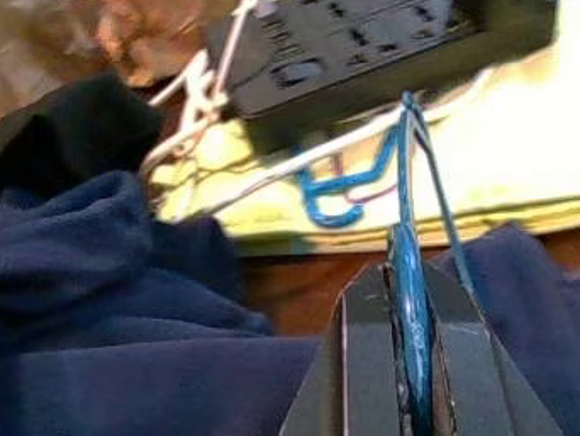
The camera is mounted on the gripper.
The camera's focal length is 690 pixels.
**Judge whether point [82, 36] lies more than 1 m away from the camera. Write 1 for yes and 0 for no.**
0

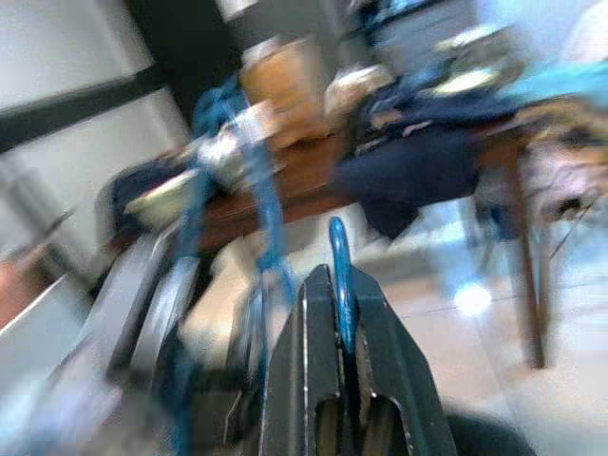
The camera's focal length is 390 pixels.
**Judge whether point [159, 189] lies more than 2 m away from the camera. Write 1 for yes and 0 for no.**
0

